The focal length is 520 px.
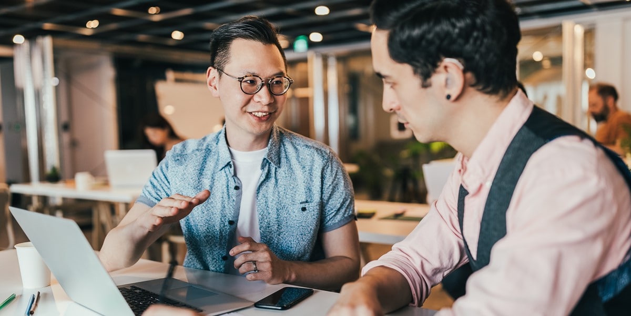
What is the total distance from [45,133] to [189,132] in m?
2.71

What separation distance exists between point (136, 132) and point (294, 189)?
24.6 ft

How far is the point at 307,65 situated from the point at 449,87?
9.14 meters

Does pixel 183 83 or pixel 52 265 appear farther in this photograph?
pixel 183 83

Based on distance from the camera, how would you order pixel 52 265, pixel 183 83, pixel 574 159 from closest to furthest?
pixel 574 159
pixel 52 265
pixel 183 83

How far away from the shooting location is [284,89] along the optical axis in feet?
5.74

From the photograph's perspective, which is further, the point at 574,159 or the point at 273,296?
the point at 273,296

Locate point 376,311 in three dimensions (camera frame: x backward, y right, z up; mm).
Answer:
(-1006, 117, -295)

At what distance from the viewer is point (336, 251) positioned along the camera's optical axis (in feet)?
5.93

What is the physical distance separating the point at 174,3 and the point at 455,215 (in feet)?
18.1

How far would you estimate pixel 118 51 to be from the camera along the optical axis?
820 centimetres

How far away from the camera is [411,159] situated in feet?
30.5

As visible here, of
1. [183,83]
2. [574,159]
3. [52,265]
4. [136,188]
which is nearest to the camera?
[574,159]

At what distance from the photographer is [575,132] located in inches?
35.3

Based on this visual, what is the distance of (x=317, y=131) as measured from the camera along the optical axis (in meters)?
9.24

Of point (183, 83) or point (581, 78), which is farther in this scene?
point (183, 83)

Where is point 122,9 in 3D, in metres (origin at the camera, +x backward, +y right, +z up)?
(-6.16, -2.27, 1.75)

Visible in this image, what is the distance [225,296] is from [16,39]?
24.1 ft

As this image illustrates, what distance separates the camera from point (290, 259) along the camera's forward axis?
5.81 ft

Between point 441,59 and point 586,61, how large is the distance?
6.88m

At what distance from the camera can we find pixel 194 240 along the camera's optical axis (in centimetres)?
182

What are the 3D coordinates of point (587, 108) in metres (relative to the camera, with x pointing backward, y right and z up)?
(-6.74, 3.50, 0.64)

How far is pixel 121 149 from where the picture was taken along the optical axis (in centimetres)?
845
